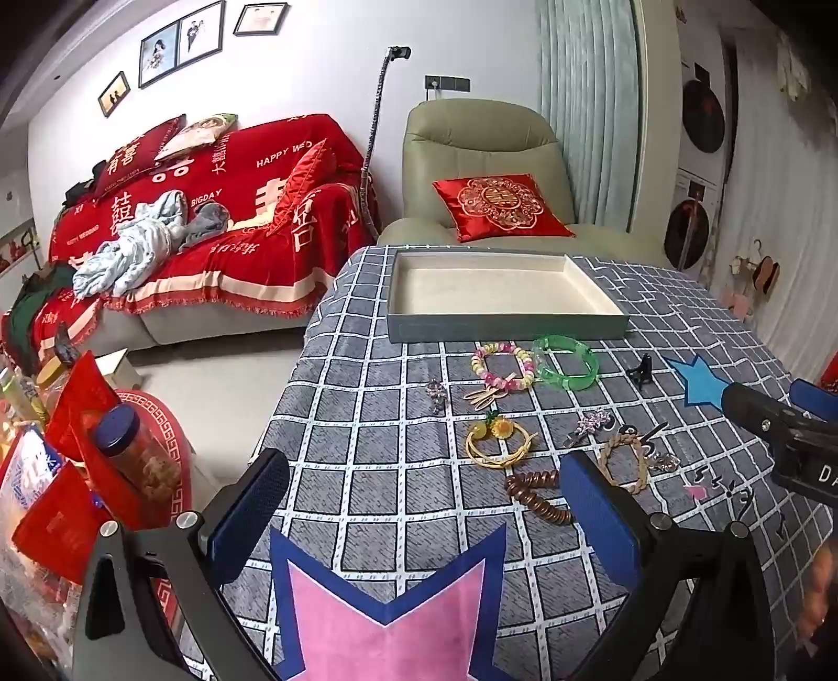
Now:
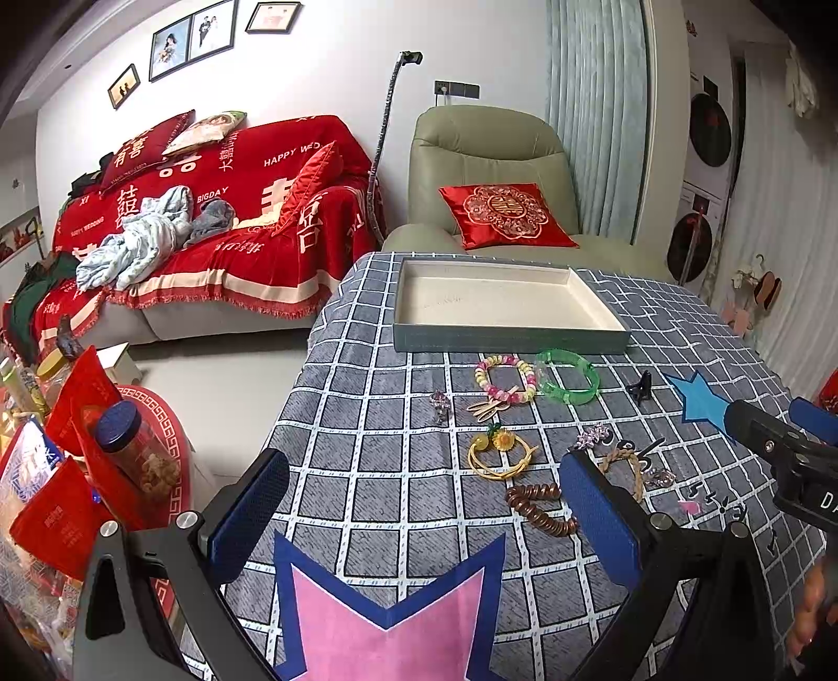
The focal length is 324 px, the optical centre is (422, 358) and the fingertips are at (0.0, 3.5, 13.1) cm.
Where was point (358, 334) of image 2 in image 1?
[353, 328]
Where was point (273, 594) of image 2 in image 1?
[270, 591]
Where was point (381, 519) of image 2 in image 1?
[378, 512]
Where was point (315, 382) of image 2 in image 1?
[310, 375]
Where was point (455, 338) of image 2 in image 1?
[451, 327]
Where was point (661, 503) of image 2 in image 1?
[666, 488]
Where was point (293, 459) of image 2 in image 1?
[288, 453]
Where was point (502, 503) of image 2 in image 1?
[502, 492]
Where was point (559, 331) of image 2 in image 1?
[556, 317]
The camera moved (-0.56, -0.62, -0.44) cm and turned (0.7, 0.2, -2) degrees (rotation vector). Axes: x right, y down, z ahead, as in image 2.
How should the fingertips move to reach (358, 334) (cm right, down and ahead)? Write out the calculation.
Match in image 1: (353, 328)
Lens distortion: small
Corrected for the turn = (353, 328) rotated by (-0.7, -0.2, 2) degrees = (353, 330)
Disparity in x = 353 - 358 = -5 px, too small to triangulate
Estimated depth ~ 37.4 cm
Right of the camera = (x - centre x) * depth / focal length = (358 - 422) * 37.4 / 324 = -7.4 cm
Down from the camera = (y - centre y) * depth / focal length = (334 - 358) * 37.4 / 324 = -2.8 cm
From the fingertips = (right, down, depth) - fingertips = (-7.4, -2.8, 37.4) - (0.0, 3.5, 13.1) = (-7.4, -6.3, 24.3) cm
Between the fingers? no
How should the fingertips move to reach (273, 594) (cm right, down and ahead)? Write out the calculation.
Match in image 1: (270, 591)
Lens distortion: too large to triangulate
Estimated depth ~ 14.6 cm
Right of the camera ~ -9.3 cm
Down from the camera ~ 14.7 cm
From the fingertips = (right, down, depth) - fingertips = (-9.3, 14.7, 14.6) - (0.0, 3.5, 13.1) = (-9.3, 11.2, 1.5) cm
Between the fingers? no
